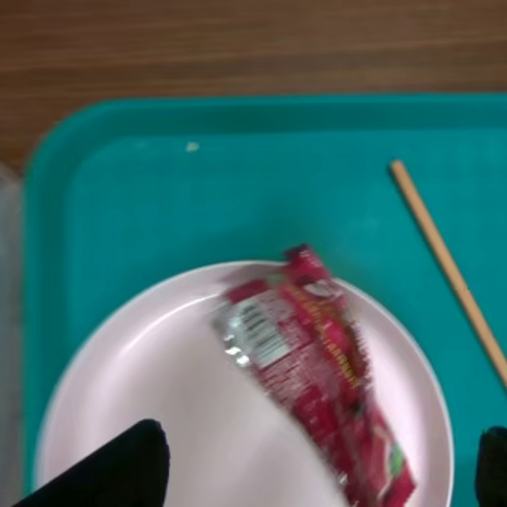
Fingertips: closer than 7.6 centimetres to the thin wooden chopstick at pixel (402,175)?
Answer:
No.
Where do I need to move, side to side and up and down, to be pointing at the teal tray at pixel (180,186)? Report lengths in cm. Write numbers in words.
Answer:
Left: seven centimetres; up: zero centimetres.
How much distance separates the camera from the teal tray? Report lengths in cm. Write numbers in words.
Answer:
Twenty-five centimetres.
